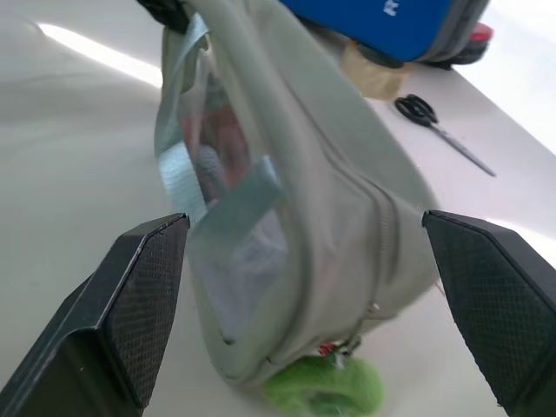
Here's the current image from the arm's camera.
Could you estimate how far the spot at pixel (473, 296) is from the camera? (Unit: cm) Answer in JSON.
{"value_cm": 7.6}

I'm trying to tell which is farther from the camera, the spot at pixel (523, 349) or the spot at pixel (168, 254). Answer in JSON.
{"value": "spot at pixel (168, 254)"}

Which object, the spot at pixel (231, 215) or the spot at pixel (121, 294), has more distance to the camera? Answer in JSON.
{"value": "spot at pixel (231, 215)"}

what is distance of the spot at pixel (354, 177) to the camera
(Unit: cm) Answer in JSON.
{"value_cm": 15.2}

